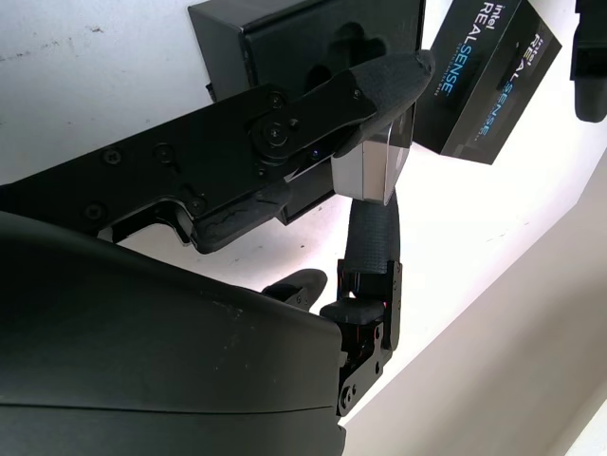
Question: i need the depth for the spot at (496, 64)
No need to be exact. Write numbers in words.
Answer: twenty-two centimetres

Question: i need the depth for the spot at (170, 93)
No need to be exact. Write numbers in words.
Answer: fifteen centimetres

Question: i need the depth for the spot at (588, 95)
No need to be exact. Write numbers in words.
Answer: twenty-two centimetres

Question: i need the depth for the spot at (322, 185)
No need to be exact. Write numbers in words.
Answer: eighteen centimetres

